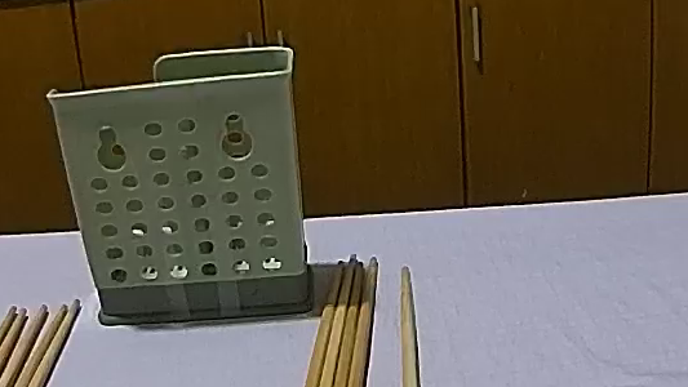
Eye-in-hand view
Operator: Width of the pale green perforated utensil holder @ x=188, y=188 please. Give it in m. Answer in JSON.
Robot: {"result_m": 0.136}
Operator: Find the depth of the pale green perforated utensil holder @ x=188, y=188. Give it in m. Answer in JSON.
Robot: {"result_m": 0.442}
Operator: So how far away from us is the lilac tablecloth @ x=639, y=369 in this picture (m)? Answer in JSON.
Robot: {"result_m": 0.393}
